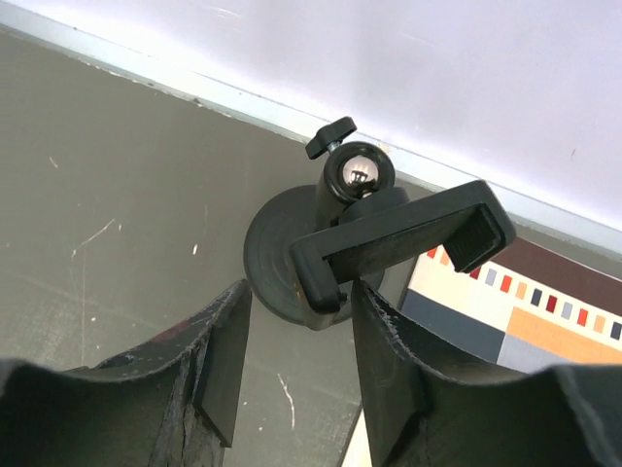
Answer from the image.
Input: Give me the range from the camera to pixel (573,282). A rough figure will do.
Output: Roughly 32 centimeters.
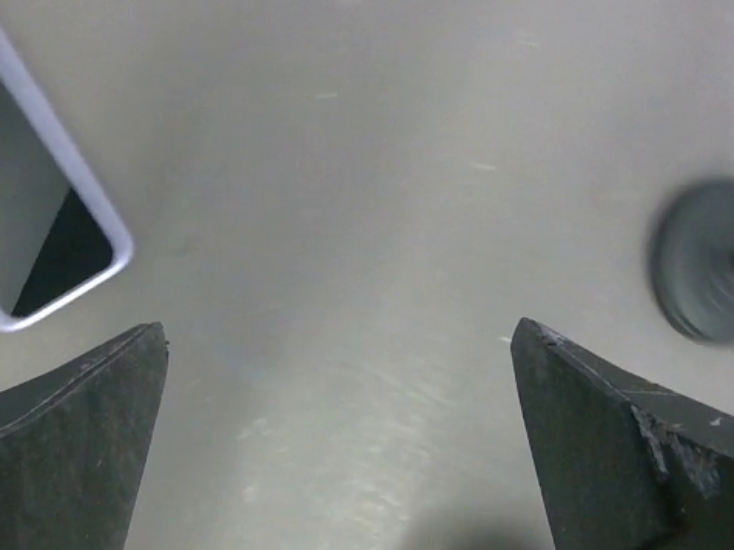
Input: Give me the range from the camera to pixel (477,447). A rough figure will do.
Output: Roughly 37 centimeters.
